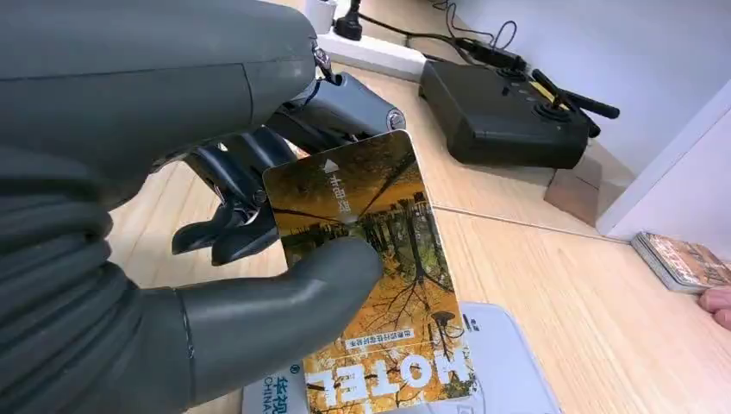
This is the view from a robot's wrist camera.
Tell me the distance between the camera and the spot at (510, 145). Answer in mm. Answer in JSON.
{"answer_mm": 329}
